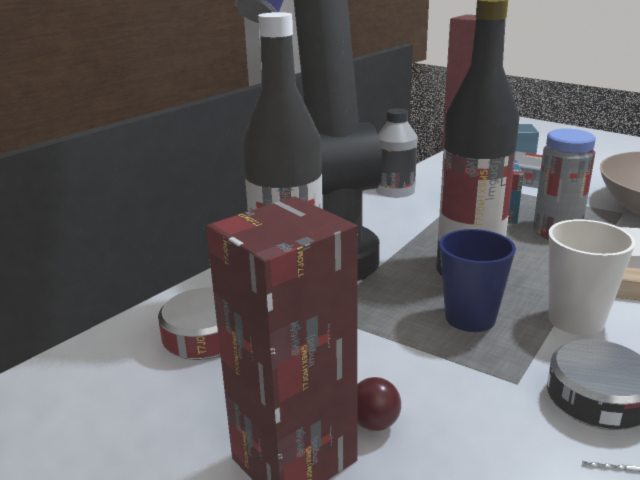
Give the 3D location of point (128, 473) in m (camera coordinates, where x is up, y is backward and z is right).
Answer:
(-0.179, -0.500, -0.147)

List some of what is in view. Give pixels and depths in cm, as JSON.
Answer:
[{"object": "ball", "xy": [377, 404], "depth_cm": 51.1}, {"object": "bottle", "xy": [398, 156], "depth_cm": 94.3}]

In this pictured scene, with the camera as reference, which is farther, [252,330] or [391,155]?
[391,155]

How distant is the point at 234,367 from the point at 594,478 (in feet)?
0.918

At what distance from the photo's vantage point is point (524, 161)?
101.1 cm

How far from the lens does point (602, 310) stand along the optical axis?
63.1 centimetres

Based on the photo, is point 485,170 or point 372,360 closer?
point 372,360

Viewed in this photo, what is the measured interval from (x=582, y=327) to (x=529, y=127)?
551mm

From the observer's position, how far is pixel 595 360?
1.819 feet

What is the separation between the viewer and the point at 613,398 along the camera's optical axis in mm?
513

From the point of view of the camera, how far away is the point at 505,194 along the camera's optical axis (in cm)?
69.9

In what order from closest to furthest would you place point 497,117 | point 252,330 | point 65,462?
point 252,330
point 65,462
point 497,117

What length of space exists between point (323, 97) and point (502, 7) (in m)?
0.198

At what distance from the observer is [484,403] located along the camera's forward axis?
0.561 meters

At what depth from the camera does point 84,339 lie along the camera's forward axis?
0.661m

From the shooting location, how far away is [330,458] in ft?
1.577

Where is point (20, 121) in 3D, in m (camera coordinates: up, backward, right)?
(0.638, -3.510, -1.613)

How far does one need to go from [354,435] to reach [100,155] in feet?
2.007
